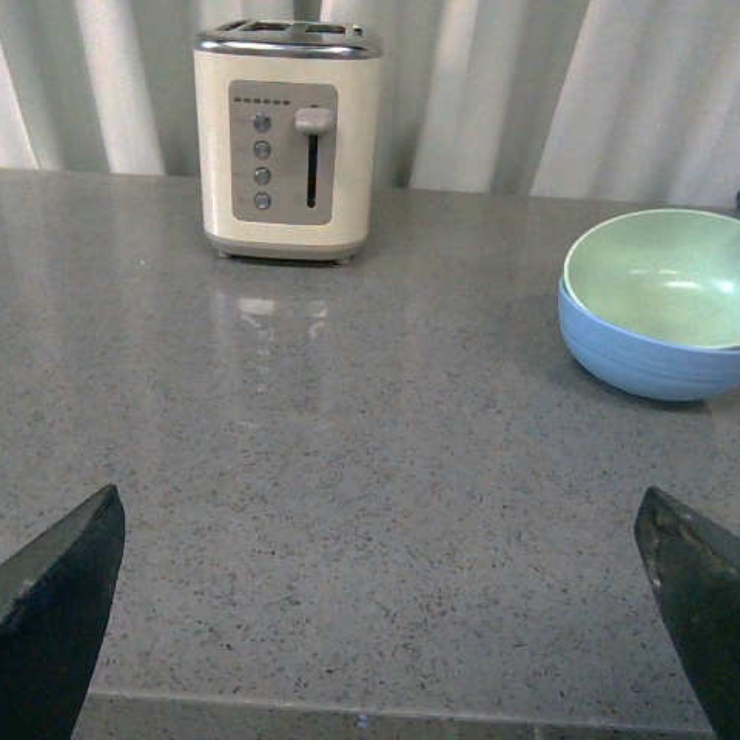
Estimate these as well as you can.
**Question:** The green bowl located at [692, 278] on the left side of the tool?
**Answer:** nope

**Question:** In this wrist-cam shot, is the blue bowl located at [651, 369] right of the fingers?
**Answer:** yep

**Question:** How far forward of the tool tip is the green bowl located at [692, 278], along the tool axis? A rough figure will do.
**Answer:** Estimated 0.32 m.

**Question:** What forward distance along the gripper's pointing direction separates the fingertips from the blue bowl located at [651, 369]? A rough figure will do.
**Answer:** Roughly 0.22 m ahead of the tips.

